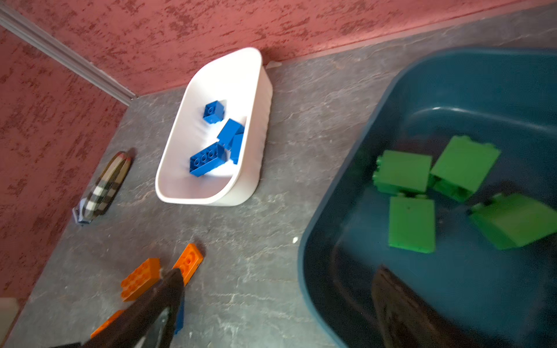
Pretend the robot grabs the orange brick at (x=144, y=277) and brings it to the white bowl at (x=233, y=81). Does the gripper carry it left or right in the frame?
Right
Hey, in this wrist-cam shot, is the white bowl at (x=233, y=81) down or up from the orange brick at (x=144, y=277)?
Up
